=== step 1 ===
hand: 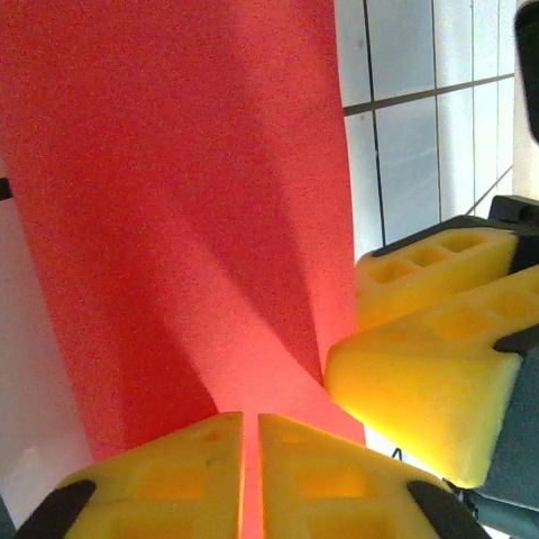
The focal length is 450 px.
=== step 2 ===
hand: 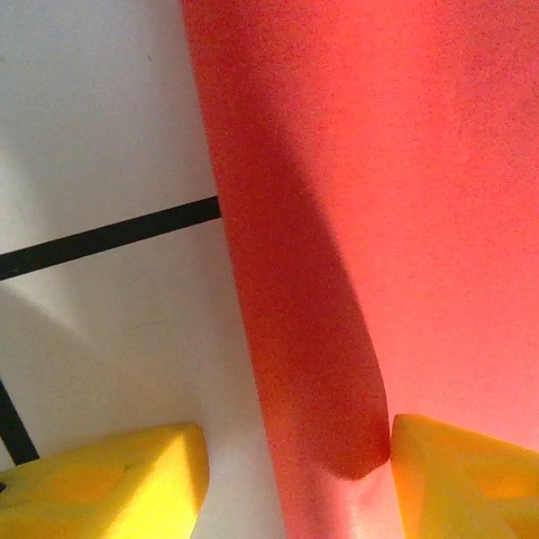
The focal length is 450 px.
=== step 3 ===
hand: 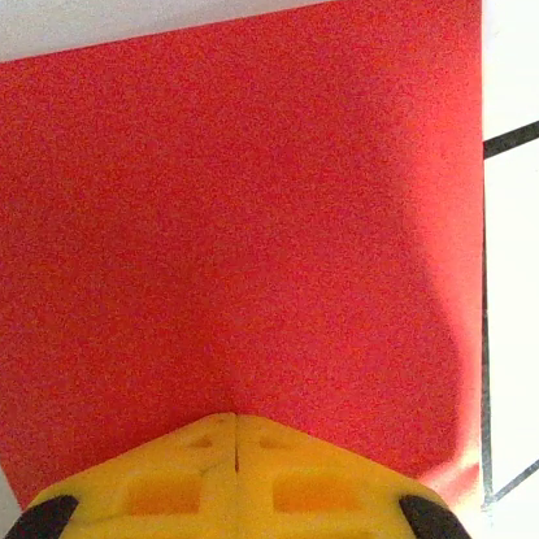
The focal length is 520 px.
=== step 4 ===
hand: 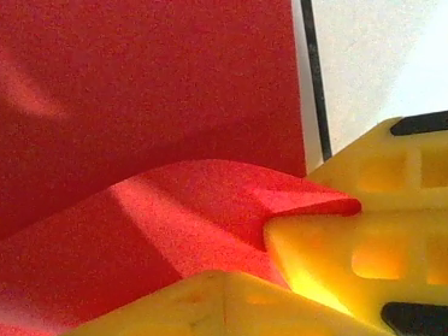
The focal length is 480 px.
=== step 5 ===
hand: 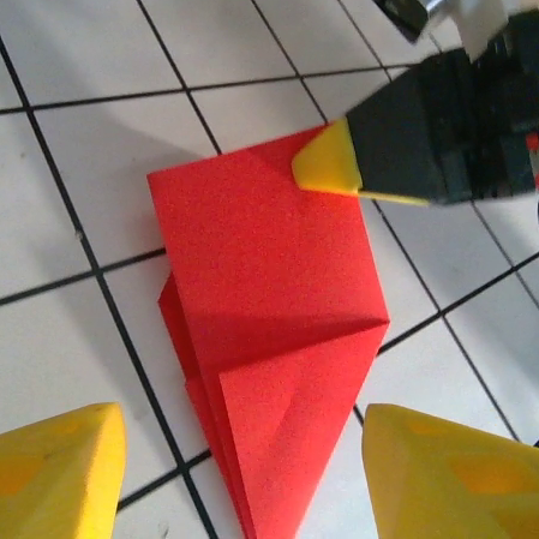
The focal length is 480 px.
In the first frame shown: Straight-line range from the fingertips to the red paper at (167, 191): 5.6 cm.
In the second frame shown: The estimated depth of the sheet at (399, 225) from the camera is 9.3 cm.
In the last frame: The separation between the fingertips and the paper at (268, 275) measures 13.4 cm.
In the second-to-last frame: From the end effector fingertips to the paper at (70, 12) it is 6.0 cm.
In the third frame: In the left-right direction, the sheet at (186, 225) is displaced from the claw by 0.7 cm to the left.
